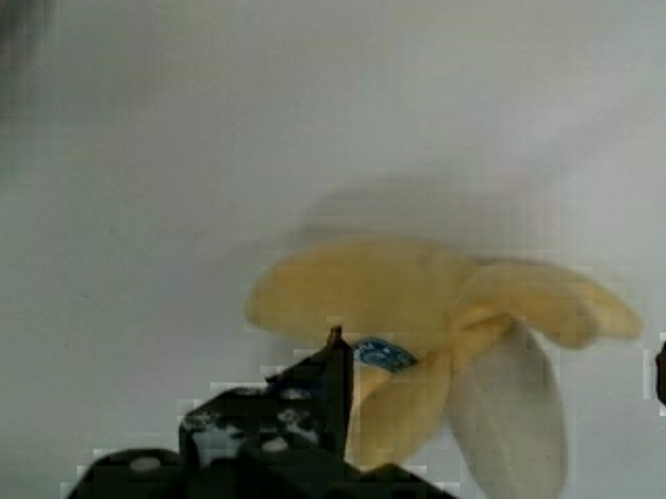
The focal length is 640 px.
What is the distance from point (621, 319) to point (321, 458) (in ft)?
0.51

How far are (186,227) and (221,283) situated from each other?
25mm

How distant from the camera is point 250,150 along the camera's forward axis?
9.34 inches

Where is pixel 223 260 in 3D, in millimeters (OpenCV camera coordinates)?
(-39, 4, 236)

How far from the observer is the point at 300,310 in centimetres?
22.9

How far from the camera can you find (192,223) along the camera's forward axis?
0.24 m

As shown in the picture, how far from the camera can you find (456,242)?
0.738ft

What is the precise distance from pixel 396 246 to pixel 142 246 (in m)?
0.09

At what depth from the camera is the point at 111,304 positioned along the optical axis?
0.24 meters

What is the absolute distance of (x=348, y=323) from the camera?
0.23 metres

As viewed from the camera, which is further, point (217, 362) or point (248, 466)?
point (217, 362)

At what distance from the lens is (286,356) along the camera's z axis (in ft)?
0.76

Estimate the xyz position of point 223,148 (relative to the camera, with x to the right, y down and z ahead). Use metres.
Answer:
(-0.040, -0.037, 0.239)

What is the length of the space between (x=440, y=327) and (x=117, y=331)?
0.12 metres

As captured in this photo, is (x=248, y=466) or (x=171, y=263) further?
(x=171, y=263)

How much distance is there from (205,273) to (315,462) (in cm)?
14.7

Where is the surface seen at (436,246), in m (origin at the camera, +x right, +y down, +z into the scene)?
(0.036, -0.001, 0.225)

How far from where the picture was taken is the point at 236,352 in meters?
0.23

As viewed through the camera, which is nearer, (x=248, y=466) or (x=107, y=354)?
(x=248, y=466)

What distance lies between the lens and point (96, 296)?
0.789 ft
